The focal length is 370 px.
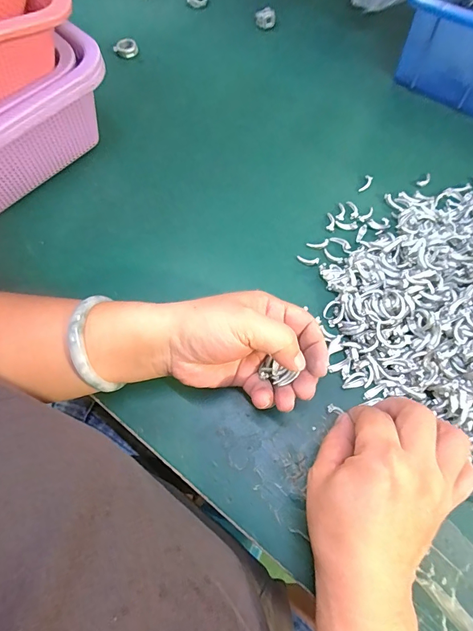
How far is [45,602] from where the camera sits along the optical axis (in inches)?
5.14

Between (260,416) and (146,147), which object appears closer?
(260,416)

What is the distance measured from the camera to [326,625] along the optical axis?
0.19 meters

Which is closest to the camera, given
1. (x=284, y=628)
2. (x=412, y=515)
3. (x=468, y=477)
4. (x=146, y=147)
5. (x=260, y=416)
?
(x=412, y=515)

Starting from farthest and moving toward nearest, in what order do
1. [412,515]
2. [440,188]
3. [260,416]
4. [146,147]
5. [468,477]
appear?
[146,147]
[440,188]
[260,416]
[468,477]
[412,515]

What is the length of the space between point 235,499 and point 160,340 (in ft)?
0.41

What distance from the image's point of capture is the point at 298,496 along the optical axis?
25.7 cm

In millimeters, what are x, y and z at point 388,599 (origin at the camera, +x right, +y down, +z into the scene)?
(78, 145, 188)

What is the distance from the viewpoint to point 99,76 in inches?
12.74

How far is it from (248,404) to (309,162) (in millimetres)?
256

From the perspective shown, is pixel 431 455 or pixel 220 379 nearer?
pixel 431 455

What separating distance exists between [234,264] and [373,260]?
121mm

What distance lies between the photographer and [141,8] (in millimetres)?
500

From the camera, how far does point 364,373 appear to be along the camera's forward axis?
28.5 cm

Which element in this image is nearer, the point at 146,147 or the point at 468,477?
the point at 468,477

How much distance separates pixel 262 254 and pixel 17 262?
22.7cm

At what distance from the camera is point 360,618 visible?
184 millimetres

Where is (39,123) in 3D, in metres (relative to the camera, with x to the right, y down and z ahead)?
(-0.160, -0.155, 0.302)

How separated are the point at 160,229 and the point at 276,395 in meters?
0.20

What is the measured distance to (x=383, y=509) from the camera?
0.19 meters

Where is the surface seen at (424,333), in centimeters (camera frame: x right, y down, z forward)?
(14.2, 1.3, 28.0)

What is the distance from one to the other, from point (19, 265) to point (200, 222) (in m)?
0.17

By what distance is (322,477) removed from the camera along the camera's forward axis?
22.4cm
